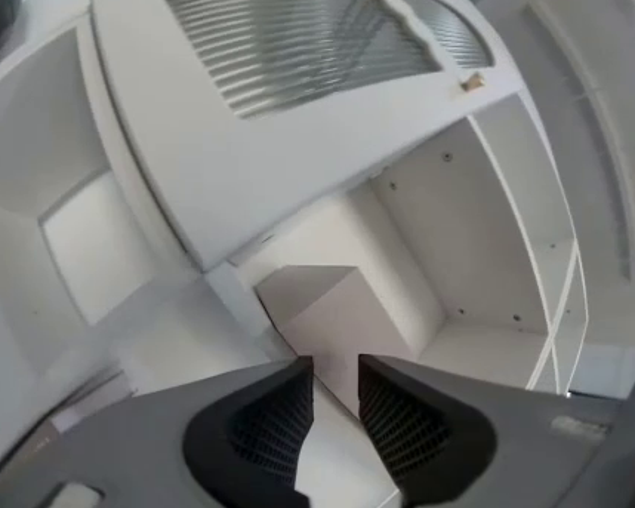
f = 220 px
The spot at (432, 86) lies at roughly 18 centimetres from the camera.
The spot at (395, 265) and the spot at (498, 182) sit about 26 centimetres from each other.
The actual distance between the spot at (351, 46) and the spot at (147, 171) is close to 20 centimetres.
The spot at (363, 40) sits 17 centimetres from the camera.
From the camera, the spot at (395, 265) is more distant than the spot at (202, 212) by 34 centimetres.
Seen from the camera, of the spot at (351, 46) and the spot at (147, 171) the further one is the spot at (351, 46).
